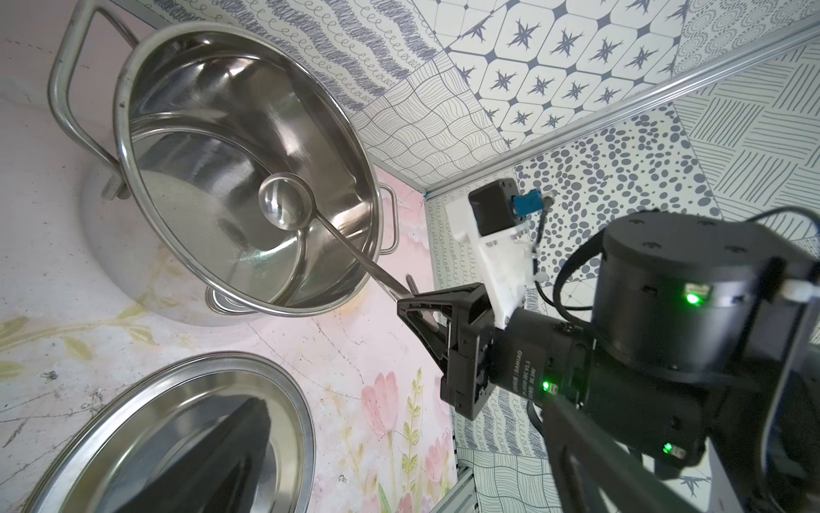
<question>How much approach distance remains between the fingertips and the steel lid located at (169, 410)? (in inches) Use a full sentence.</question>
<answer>Depth-wise, along the approach, the steel lid located at (169, 410) lies in front of the fingers by 5 inches.</answer>
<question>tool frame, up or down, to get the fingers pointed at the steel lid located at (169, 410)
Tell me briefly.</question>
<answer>Shift down.</answer>
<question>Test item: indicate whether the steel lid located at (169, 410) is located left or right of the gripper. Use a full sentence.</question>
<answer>With the gripper as reference, the steel lid located at (169, 410) sits to the left.</answer>
